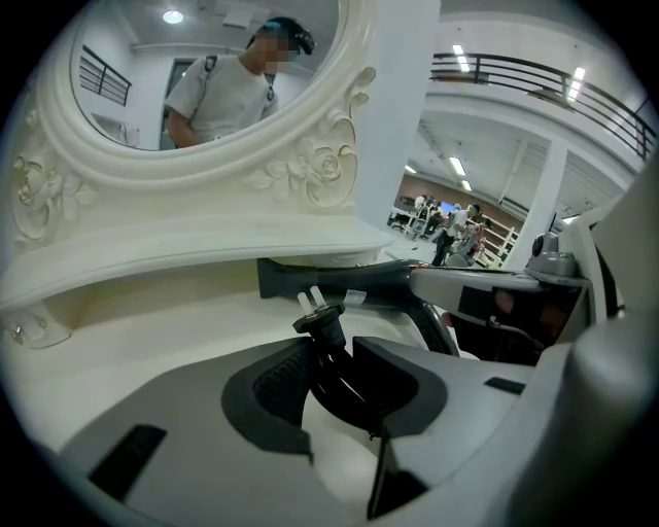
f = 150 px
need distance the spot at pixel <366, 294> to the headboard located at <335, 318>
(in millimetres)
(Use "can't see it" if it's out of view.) can't see it
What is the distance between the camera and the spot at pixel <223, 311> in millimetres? 176 mm
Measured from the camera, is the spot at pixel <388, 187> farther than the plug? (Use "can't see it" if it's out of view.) yes
